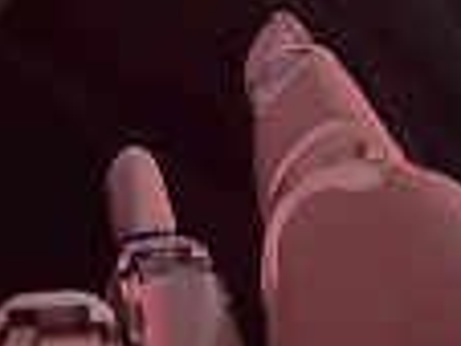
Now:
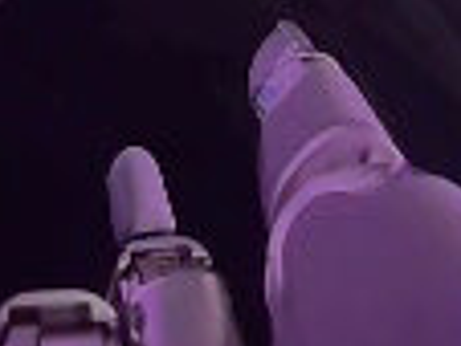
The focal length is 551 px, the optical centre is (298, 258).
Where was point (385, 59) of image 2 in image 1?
[397, 55]
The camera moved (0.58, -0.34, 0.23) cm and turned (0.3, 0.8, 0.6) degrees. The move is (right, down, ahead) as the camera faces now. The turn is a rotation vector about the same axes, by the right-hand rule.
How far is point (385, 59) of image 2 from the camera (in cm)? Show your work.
In image 1: (397, 55)
Lens distortion: too large to triangulate
Estimated depth ≈ 104.7 cm
